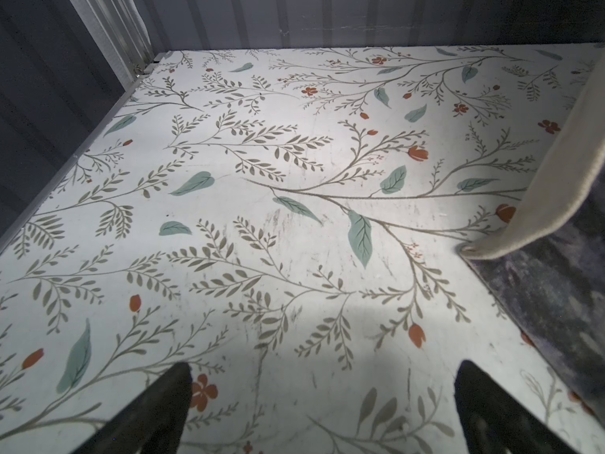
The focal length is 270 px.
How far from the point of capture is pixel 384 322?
13.8 cm

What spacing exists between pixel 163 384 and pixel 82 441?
0.081 meters

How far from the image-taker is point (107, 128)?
0.859ft

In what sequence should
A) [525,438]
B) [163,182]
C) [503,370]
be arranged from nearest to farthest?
[525,438] < [503,370] < [163,182]

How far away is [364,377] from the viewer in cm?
12.5

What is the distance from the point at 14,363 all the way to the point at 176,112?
0.682ft

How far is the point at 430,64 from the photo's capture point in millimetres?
274

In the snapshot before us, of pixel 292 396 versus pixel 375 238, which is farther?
pixel 375 238

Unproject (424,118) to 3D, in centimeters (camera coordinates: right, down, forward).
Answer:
(10.8, -8.9, 22.7)

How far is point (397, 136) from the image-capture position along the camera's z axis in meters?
0.217

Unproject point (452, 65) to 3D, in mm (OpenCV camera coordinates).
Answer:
(159, -160, 269)

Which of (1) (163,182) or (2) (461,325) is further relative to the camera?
(1) (163,182)

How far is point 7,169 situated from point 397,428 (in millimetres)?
370

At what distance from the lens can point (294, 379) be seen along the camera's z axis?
0.129m

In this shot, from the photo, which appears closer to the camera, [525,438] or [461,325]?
[525,438]

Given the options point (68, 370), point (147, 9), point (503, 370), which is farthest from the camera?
point (147, 9)

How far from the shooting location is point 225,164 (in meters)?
0.218

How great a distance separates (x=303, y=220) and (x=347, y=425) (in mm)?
108

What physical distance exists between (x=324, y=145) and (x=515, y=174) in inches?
5.66

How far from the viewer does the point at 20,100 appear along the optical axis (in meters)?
0.277

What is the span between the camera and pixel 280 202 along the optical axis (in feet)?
0.623

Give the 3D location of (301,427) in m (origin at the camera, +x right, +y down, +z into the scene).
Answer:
(0.000, 0.082, 0.118)

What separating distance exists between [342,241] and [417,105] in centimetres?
15.6
